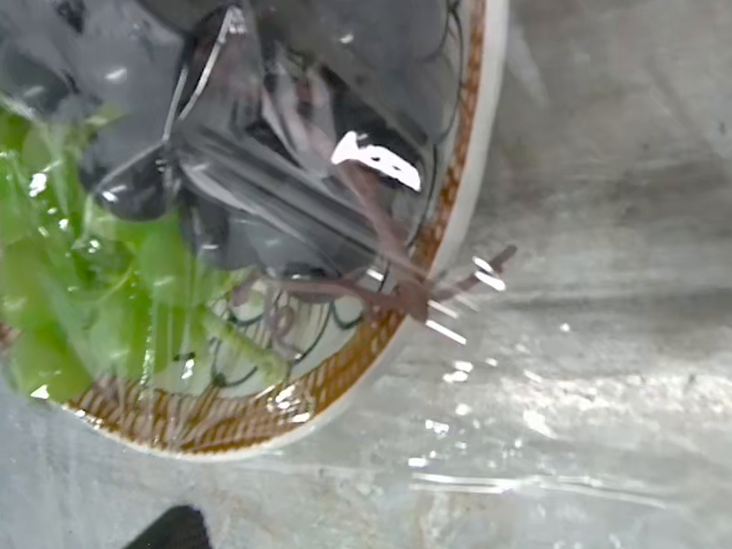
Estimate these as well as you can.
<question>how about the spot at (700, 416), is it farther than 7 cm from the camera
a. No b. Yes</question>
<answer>b.</answer>
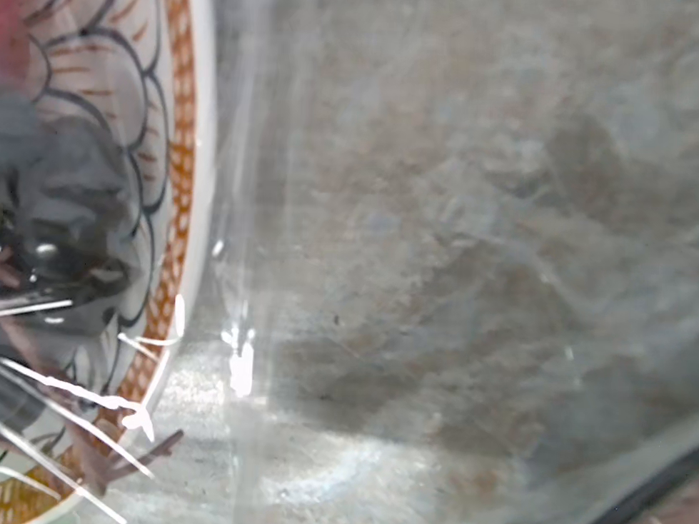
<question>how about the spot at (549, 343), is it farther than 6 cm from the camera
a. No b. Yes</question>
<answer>b.</answer>
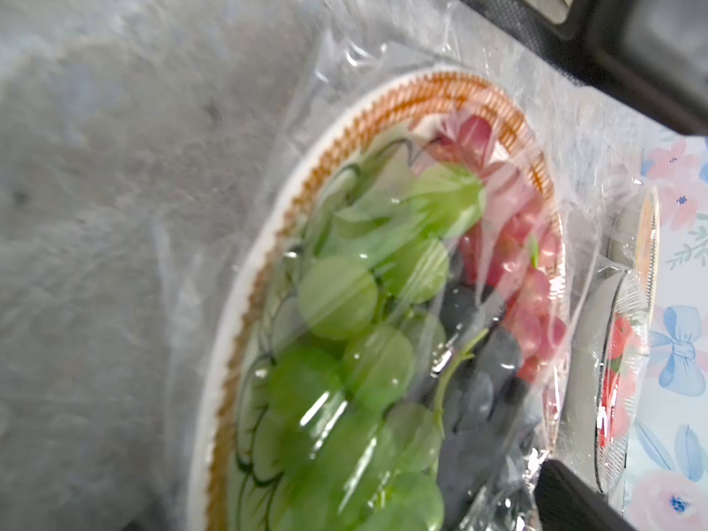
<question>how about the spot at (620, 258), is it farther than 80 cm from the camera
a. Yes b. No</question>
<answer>b.</answer>
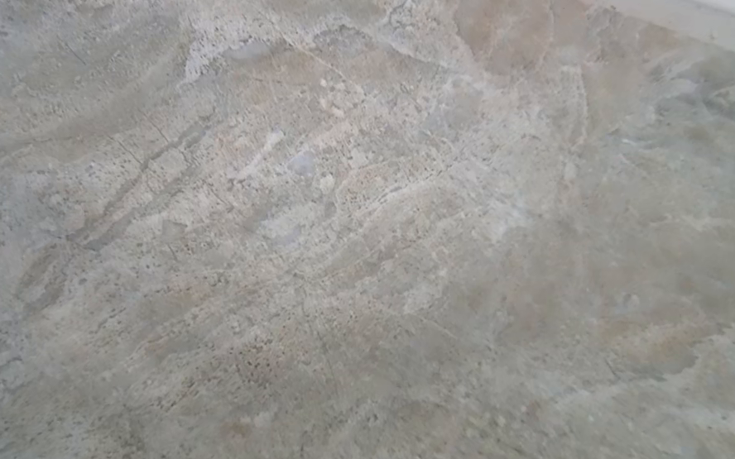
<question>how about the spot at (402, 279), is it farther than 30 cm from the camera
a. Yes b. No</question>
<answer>b.</answer>
